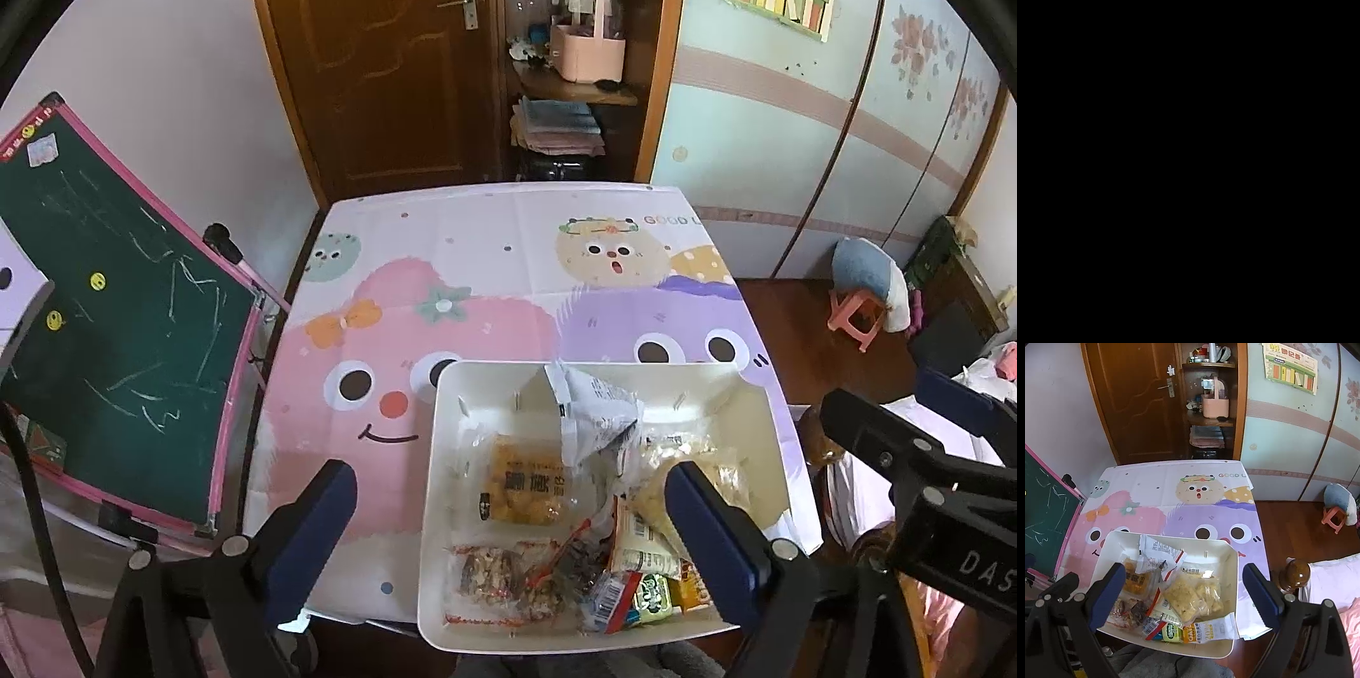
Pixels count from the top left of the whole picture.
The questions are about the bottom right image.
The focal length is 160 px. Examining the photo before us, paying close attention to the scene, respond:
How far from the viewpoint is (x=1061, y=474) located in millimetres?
865

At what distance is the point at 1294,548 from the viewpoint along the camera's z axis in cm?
107.9

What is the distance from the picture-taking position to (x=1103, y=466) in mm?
1434

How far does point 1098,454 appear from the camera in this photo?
4.355 feet

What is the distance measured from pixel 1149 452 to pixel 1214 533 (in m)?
1.48

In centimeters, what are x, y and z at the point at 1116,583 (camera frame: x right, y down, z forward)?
(-5.1, 5.0, 9.0)

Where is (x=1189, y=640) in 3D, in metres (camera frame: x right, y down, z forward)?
(-0.001, 0.260, 0.237)

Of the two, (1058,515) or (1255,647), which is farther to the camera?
(1255,647)

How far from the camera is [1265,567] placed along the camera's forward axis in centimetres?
36.4

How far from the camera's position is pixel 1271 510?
132.5cm

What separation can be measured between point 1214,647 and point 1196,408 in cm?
139.7

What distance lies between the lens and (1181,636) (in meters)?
0.25

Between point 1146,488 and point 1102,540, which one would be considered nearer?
point 1102,540

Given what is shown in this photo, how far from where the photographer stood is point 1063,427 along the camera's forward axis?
2.548ft

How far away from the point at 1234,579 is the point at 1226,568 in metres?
0.06

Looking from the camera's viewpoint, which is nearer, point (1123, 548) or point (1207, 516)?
point (1123, 548)

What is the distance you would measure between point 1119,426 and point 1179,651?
1.79 metres

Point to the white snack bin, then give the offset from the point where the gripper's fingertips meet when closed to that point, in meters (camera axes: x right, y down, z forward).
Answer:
(1206, 547), offset (0.039, 0.038, 0.224)
